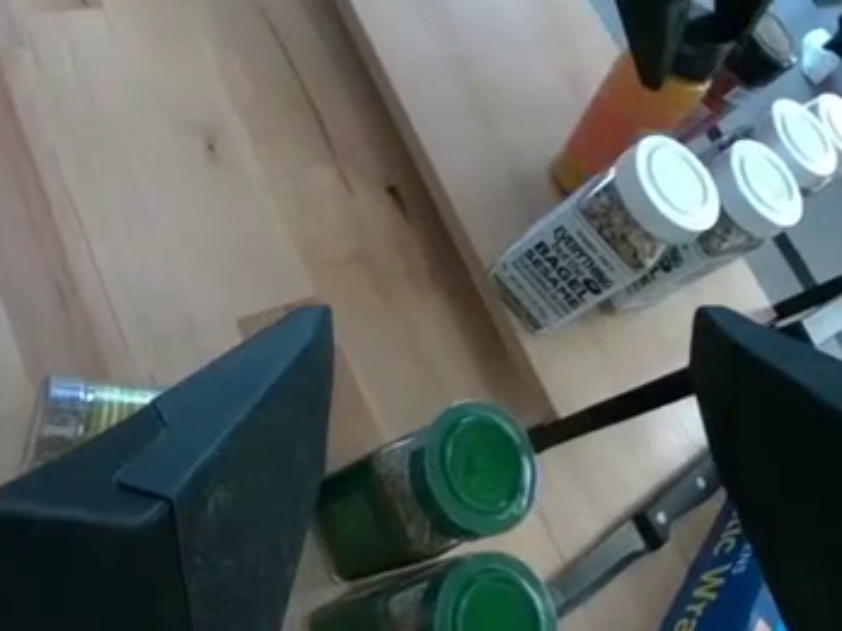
Pushing the lid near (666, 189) from its left side in the image, would it travel toward the middle or the edge of the photo? the edge
As the camera sees it, on which side, left or right, is the green-lidded jar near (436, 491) free to be touched without a sideways swipe also catching the lid? left
If you cropped rows off the top of the photo one at a time, which of the green-lidded jar or the lid would disappear first? the lid
